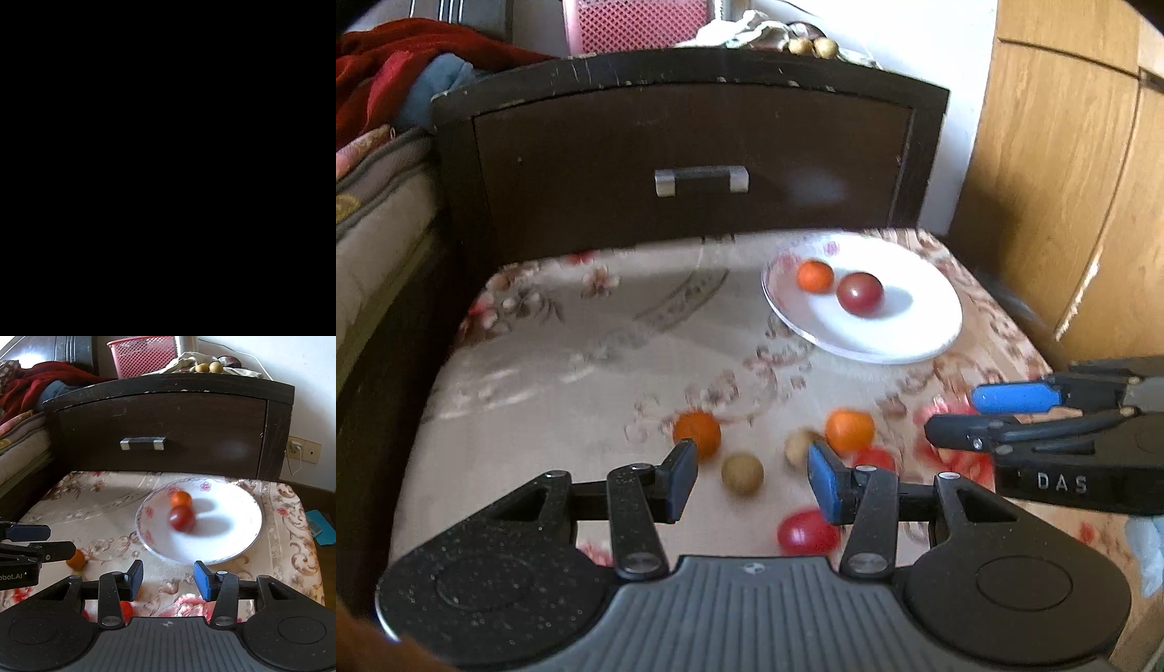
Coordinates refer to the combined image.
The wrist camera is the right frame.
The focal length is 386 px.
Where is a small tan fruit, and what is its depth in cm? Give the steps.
Pixel: (742, 473)
Edges: (720, 475), (764, 475)
Span in the image = 764 − 720 = 44 px
Actual span ≈ 2.6 cm
Distance = focal length × actual span ÷ span in the image = 386 × 2.6 ÷ 44 = 22.8 cm
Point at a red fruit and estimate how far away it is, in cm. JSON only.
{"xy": [808, 533], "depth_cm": 18.5}
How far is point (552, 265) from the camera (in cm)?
36.1
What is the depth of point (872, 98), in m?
0.321
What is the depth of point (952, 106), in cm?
69.1
